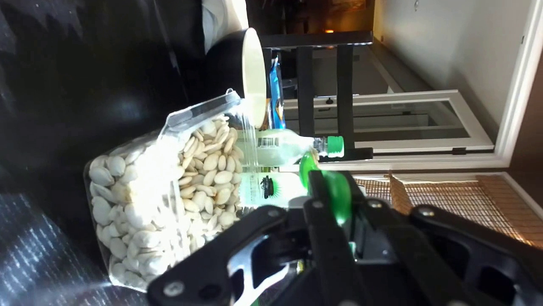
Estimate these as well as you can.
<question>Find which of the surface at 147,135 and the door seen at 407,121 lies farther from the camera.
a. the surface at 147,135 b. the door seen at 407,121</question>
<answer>b. the door seen at 407,121</answer>
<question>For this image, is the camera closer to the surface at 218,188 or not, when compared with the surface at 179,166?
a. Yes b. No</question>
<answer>b. No</answer>
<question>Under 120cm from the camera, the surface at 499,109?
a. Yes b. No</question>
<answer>b. No</answer>
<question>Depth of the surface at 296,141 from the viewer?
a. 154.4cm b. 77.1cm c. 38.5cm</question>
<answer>c. 38.5cm</answer>
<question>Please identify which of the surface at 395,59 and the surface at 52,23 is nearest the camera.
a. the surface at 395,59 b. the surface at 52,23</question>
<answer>b. the surface at 52,23</answer>
